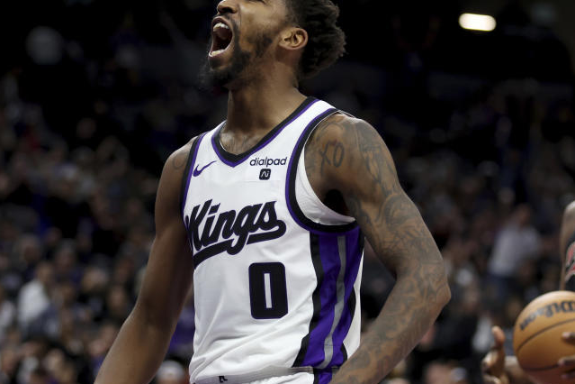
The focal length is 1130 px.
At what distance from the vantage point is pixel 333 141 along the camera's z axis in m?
3.09

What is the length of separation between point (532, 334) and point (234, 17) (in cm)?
174

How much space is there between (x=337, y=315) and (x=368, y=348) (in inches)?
13.2

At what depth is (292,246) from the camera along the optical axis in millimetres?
3058

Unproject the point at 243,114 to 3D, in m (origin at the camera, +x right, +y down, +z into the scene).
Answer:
(-0.13, -0.23, 3.34)

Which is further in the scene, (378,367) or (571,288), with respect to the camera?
(571,288)

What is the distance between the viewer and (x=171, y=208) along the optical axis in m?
3.51

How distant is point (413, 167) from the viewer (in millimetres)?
17654

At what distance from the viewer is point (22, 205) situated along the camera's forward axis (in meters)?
13.6

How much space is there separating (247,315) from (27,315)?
29.6 feet

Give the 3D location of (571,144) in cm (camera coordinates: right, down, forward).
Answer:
(484, -80, 1917)

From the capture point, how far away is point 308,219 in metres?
3.07

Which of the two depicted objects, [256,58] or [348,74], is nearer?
[256,58]

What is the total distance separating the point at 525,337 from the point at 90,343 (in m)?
7.60

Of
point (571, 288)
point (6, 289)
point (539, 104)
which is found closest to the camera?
point (571, 288)

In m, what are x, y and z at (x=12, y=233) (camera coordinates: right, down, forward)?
(-3.12, 0.47, 12.78)

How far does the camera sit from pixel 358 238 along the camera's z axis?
3.18 metres

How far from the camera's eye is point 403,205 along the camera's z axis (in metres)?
2.97

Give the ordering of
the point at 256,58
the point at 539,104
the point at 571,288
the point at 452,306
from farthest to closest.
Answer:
the point at 539,104, the point at 452,306, the point at 571,288, the point at 256,58

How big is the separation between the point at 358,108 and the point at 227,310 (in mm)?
15914

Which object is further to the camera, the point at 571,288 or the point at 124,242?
the point at 124,242

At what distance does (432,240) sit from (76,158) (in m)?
12.6

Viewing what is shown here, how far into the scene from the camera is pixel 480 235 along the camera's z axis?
1585cm
